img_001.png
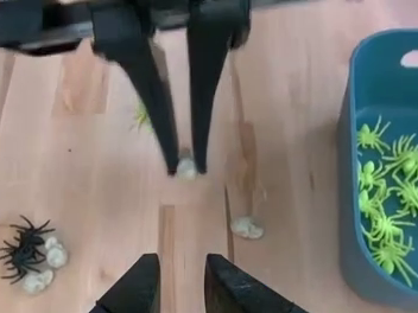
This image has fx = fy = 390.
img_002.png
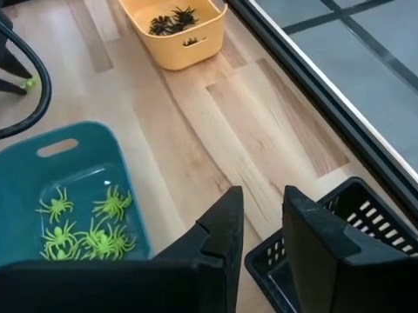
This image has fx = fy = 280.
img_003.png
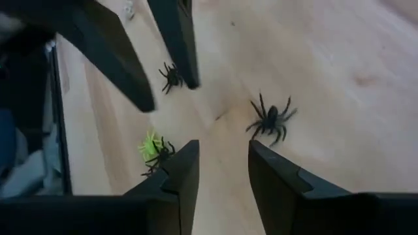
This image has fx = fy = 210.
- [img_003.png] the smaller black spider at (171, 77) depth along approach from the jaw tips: 98 millimeters.
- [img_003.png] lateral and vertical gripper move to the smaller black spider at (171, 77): 44 millimeters to the left, 20 millimeters up.
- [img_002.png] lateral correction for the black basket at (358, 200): 83 millimeters to the right.
